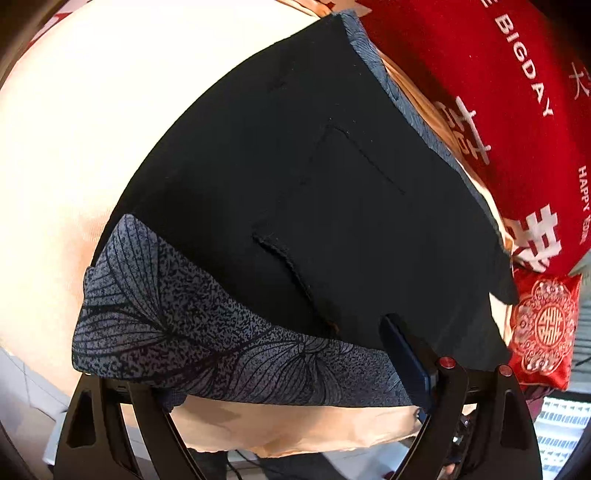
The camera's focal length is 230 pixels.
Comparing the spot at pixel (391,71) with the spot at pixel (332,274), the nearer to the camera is the spot at pixel (332,274).
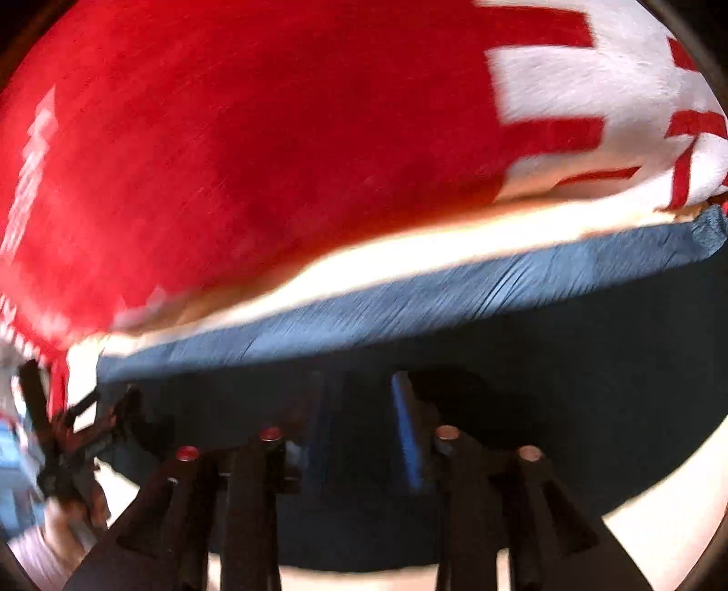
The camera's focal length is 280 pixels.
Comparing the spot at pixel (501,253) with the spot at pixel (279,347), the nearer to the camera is the spot at pixel (501,253).
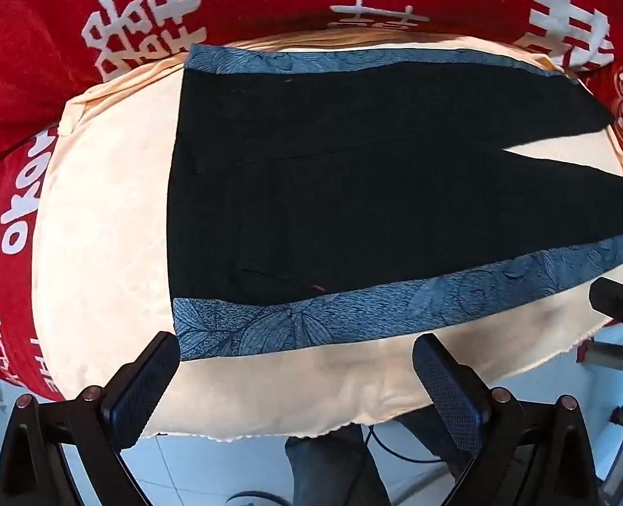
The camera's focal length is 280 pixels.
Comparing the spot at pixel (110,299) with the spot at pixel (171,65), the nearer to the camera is the spot at pixel (110,299).
